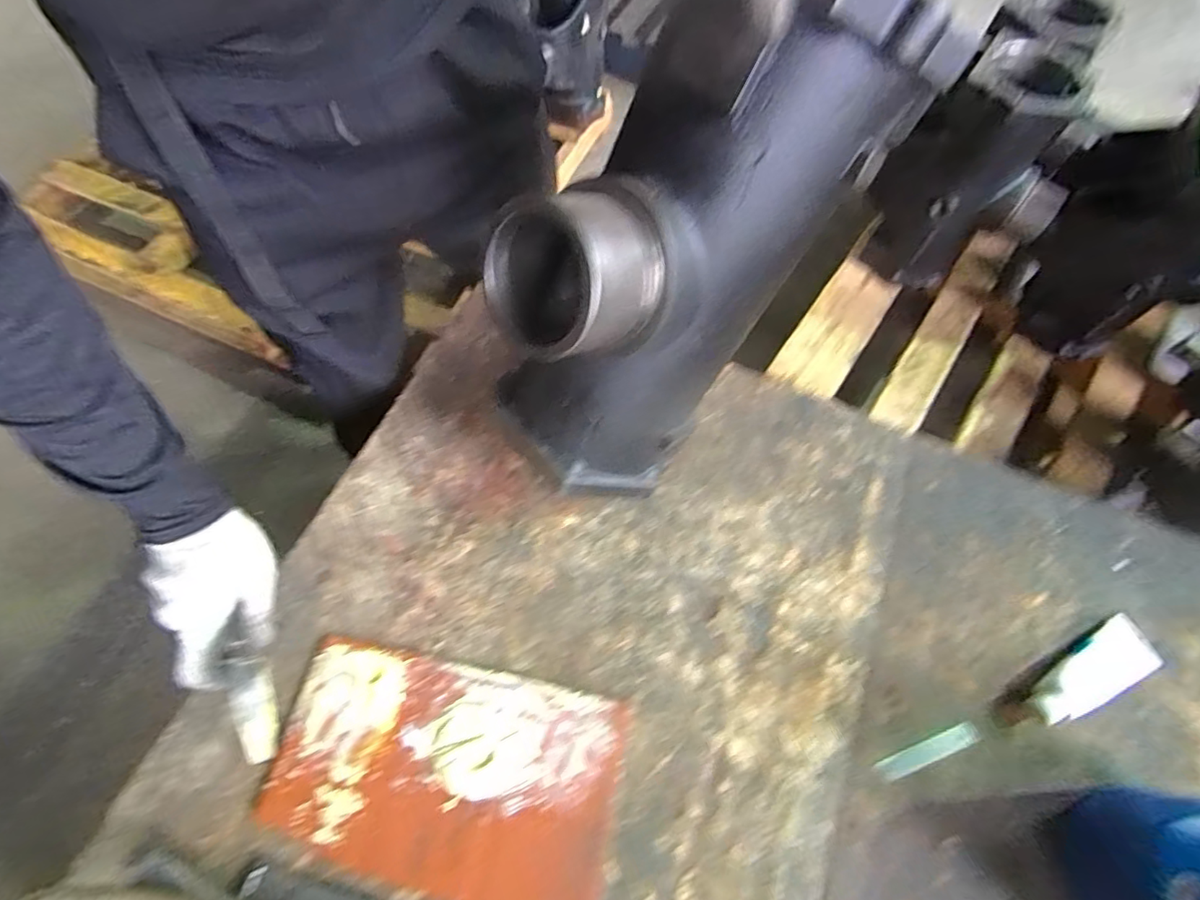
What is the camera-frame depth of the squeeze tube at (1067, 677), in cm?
51.6
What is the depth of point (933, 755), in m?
0.50
